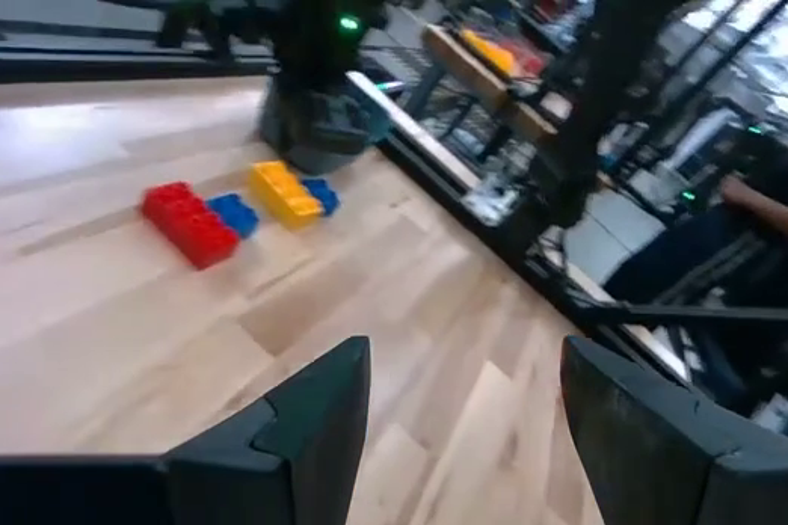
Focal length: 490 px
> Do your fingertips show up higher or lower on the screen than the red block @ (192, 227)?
lower
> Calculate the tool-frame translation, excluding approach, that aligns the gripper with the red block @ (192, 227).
6.6 inches left / 1.0 inches down
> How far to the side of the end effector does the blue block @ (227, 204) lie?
6.3 inches left
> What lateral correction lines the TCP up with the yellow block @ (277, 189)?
5.4 inches left
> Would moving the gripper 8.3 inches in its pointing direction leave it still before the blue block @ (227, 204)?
yes
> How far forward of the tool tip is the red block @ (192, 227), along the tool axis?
approx. 8.8 inches
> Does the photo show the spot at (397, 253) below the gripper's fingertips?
no
